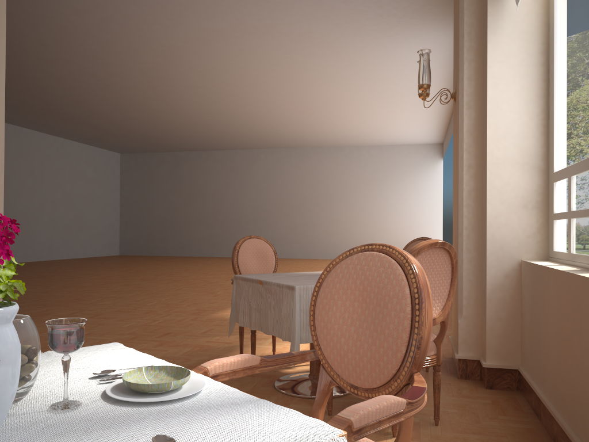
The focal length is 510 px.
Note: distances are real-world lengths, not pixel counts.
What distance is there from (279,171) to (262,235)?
7.94ft

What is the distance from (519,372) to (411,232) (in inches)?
576

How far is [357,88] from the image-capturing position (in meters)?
10.8

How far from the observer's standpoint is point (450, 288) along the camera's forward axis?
2504 mm

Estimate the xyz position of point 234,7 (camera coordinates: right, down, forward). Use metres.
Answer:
(-0.82, -2.98, 6.93)

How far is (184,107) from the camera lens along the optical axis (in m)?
12.6

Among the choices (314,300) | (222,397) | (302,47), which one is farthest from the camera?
(302,47)

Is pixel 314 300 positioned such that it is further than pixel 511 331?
No

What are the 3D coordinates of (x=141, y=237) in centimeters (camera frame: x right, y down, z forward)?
(-595, 42, 1986)

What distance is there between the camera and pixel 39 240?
15816mm

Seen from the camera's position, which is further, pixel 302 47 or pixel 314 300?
pixel 302 47

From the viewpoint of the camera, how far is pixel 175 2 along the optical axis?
677cm

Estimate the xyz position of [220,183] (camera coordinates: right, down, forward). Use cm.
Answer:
(-277, -162, 1912)

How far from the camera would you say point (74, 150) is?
57.2 feet

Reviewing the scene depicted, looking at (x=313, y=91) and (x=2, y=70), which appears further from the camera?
(x=313, y=91)

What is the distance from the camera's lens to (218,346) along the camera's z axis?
427 centimetres

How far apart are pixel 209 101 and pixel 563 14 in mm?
9897

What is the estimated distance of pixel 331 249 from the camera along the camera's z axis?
18123mm

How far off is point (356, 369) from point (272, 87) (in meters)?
9.96

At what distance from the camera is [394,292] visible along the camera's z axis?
1278 mm

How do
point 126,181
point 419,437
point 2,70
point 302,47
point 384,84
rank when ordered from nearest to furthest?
point 419,437
point 2,70
point 302,47
point 384,84
point 126,181

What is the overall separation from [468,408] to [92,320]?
4066mm

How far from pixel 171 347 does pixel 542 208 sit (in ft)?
9.75
